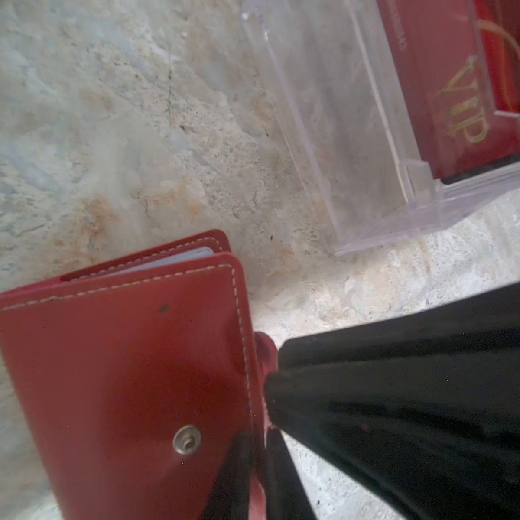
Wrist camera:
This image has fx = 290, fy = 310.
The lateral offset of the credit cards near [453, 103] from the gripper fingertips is 3.1 inches right.
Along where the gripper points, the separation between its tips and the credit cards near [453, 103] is 2.7 inches.
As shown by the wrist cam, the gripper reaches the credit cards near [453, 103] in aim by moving up.
